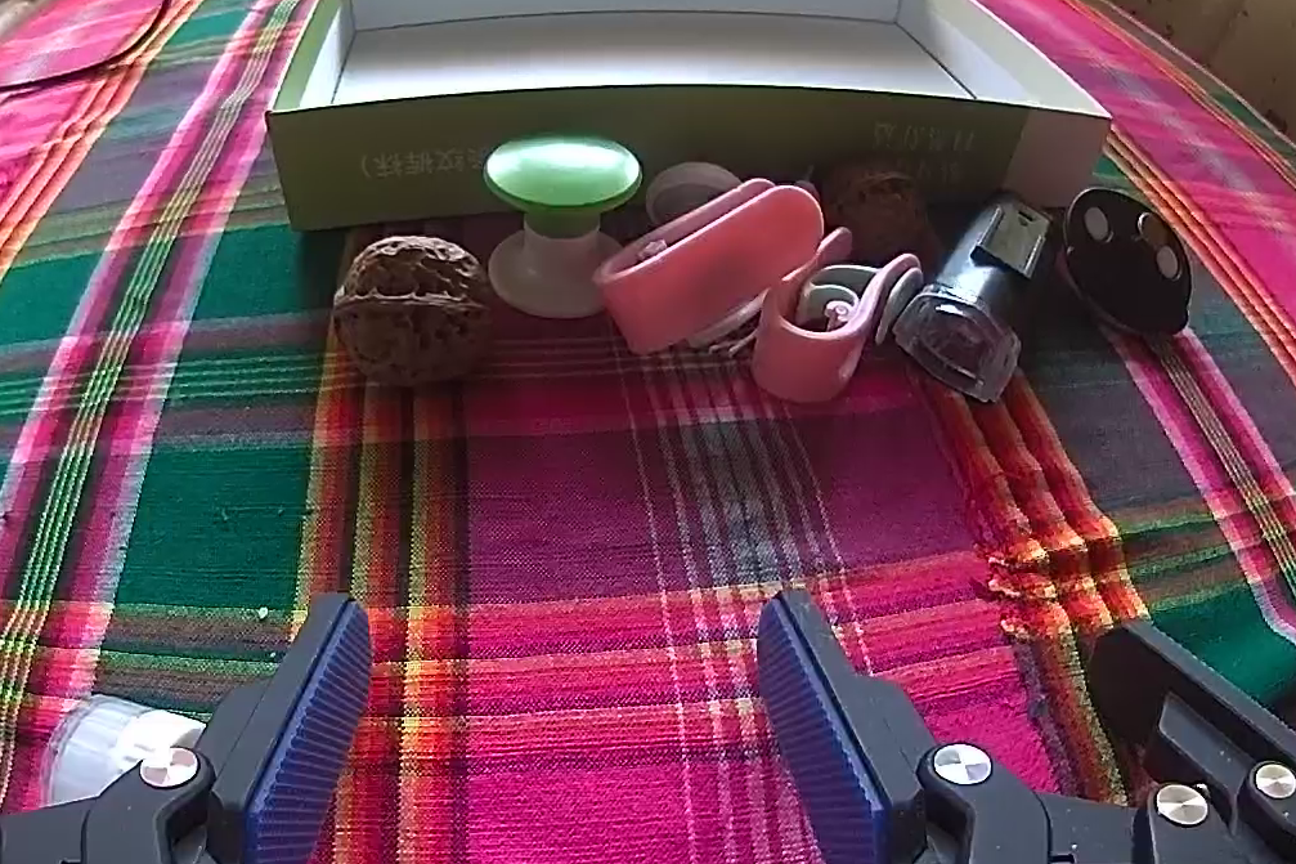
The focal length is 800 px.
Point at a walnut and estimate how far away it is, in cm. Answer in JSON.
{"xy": [417, 296], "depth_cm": 14.4}
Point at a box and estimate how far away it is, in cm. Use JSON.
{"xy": [767, 58], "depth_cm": 26.8}
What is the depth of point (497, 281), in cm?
17.9
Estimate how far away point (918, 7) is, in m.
0.281
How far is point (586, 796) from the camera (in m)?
0.106
